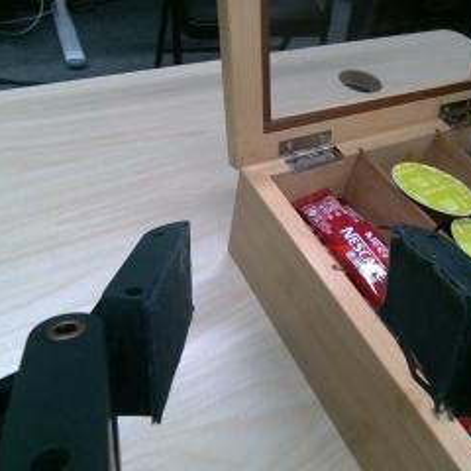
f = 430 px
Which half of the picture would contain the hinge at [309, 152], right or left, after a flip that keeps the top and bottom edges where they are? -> Left.
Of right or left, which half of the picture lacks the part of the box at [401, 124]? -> Left.
